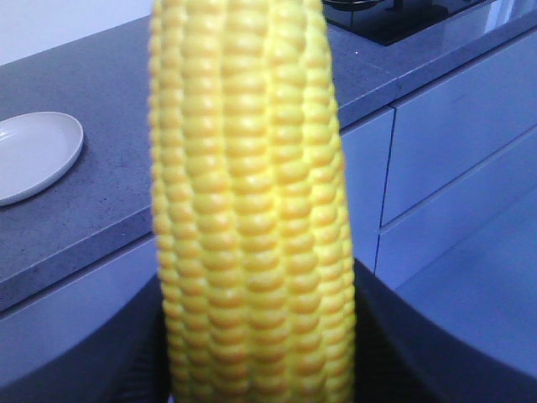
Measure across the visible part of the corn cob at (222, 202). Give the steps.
Real size ≈ 4.4 cm
Edge pixels: (153, 205), (345, 197)
Apparent size = √((345 − 153)² + (205 − 197)²) = 192 px
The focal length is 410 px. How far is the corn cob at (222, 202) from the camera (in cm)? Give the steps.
Distance = focal length × real size ÷ apparent size = 410 × 4.4 ÷ 192 = 9.4 cm
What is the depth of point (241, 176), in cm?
8.7
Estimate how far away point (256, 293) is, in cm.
8.8
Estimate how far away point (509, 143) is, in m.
1.08
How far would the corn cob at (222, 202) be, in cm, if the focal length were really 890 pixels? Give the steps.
Distance = focal length × real size ÷ apparent size = 890 × 4.4 ÷ 192 = 20.4 cm
